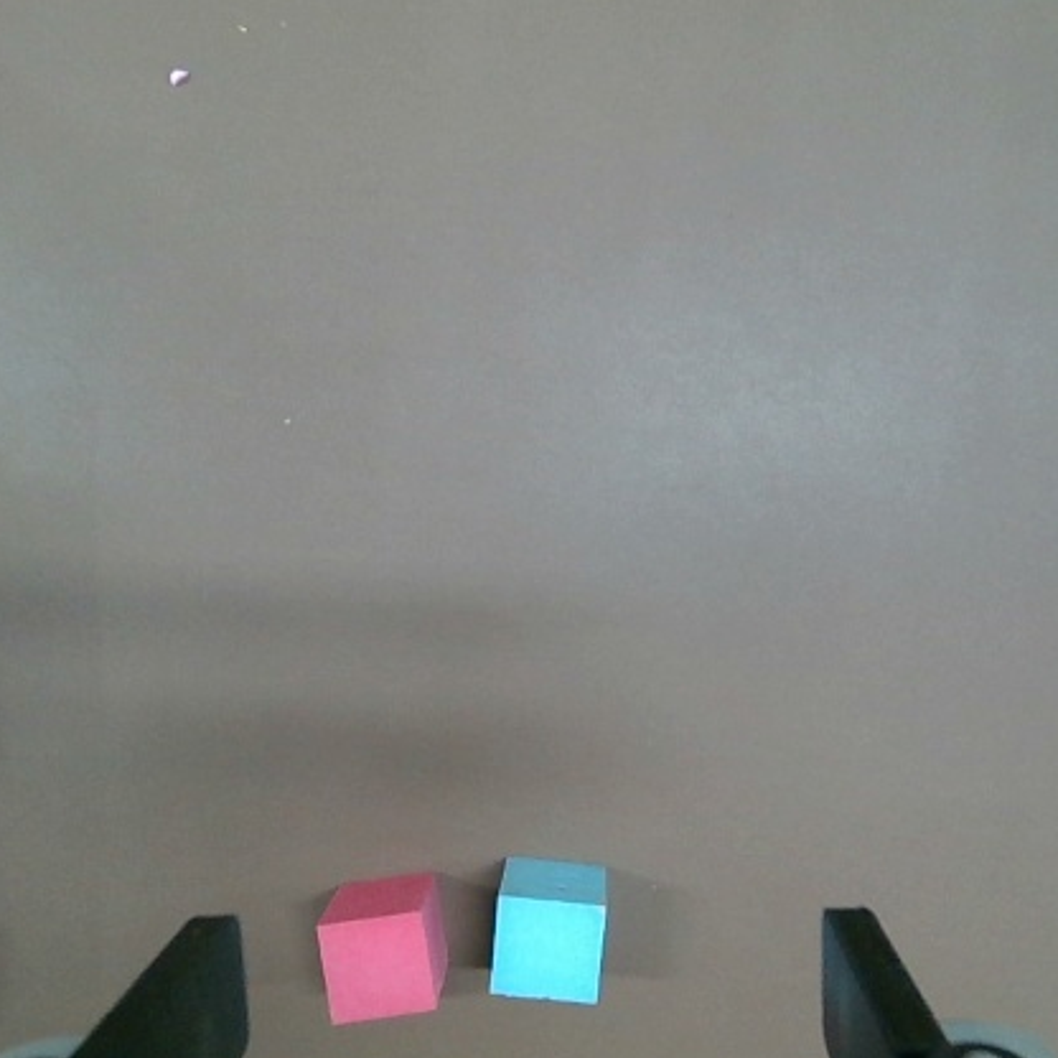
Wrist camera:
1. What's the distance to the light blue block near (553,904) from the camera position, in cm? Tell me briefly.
The distance between the lens and the light blue block near (553,904) is 55.1 centimeters.
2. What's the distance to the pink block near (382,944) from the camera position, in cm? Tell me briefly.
The distance between the lens and the pink block near (382,944) is 54.8 centimeters.
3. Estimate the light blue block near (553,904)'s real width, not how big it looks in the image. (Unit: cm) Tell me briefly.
For the light blue block near (553,904), the width is 6.0 centimeters.
